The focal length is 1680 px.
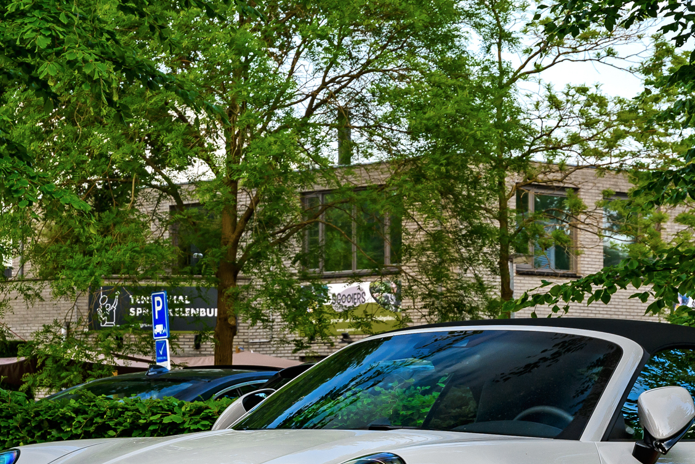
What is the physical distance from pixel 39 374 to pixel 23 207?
14.5m

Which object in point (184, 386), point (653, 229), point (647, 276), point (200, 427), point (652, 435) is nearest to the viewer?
point (652, 435)

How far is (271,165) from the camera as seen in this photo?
986 inches

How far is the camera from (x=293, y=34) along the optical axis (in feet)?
86.9

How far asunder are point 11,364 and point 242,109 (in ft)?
45.9

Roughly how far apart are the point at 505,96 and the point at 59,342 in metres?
8.39

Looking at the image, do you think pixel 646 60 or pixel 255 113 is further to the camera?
pixel 646 60

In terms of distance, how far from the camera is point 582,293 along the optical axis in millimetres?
12149

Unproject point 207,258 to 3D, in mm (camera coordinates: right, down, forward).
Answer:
(-2319, 439, 27872)

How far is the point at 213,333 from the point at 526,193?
11.6 meters

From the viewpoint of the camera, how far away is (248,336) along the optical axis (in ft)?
148

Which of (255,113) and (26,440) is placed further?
(255,113)

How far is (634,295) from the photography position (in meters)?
11.9

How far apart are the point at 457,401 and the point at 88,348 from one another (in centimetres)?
2149

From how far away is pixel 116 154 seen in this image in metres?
24.3

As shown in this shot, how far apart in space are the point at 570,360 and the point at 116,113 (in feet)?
27.4

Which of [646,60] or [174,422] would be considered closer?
[174,422]

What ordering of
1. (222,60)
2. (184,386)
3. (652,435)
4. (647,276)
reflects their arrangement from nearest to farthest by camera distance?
(652,435) → (647,276) → (184,386) → (222,60)

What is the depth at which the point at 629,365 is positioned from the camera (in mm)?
6055

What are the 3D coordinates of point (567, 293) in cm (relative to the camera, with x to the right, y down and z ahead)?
(158, 44, 1212)

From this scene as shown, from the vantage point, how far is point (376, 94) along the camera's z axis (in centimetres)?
2723

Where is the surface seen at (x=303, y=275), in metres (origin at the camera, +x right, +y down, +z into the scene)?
(-0.75, 0.74, 28.33)

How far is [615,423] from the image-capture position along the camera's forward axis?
228 inches
